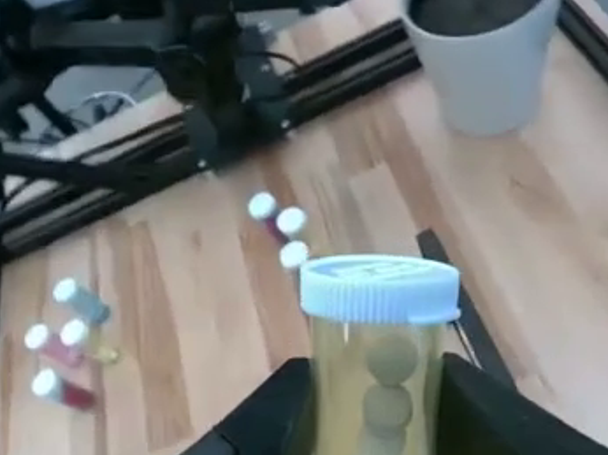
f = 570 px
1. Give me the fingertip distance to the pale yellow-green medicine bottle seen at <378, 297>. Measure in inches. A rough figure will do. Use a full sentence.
Right now, the pale yellow-green medicine bottle seen at <378, 297> is 1 in from the gripper tips.
